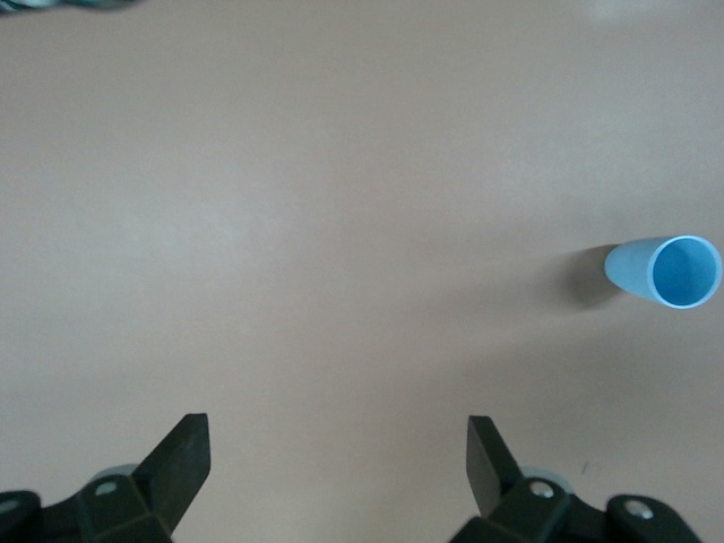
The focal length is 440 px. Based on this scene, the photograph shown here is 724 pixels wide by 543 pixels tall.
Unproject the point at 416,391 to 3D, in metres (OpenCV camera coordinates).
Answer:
(0.067, 0.150, 0.570)

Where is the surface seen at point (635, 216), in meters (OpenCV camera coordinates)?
(0.343, -0.076, 0.554)

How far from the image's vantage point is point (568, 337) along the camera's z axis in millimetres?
567

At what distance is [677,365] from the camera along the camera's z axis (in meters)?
0.57

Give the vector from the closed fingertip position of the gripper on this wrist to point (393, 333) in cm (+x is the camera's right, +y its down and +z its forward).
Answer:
(4.6, 1.0, 39.7)

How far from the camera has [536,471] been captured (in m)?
0.58

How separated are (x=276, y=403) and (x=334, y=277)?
0.591 ft

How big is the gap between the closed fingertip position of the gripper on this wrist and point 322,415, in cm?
42.5

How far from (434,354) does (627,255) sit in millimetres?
256

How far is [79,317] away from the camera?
550mm

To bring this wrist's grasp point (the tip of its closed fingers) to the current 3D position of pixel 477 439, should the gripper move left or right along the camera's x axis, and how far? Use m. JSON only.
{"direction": "right", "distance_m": 0.045}

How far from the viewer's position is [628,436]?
582mm

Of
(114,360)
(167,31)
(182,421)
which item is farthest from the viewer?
(114,360)

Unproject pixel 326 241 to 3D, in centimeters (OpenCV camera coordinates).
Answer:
(-4.9, -4.4, 54.8)

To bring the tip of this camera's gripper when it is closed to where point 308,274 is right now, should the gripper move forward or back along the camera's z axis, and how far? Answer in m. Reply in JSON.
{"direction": "forward", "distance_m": 0.388}

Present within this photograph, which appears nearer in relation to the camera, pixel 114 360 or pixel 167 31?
pixel 167 31

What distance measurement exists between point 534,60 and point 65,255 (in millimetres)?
629

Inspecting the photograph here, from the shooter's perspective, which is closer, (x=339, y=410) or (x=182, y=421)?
(x=182, y=421)

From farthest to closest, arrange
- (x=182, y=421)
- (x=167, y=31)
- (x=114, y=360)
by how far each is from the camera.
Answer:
(x=114, y=360) > (x=167, y=31) > (x=182, y=421)

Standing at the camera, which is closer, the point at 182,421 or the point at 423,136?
the point at 182,421

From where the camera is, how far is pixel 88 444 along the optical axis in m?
0.57

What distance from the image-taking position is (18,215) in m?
0.54

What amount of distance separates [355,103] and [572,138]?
273 millimetres

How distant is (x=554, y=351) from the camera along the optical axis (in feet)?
1.86

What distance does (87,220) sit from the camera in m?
0.54

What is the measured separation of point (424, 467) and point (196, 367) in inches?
12.87

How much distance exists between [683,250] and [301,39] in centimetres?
49.9
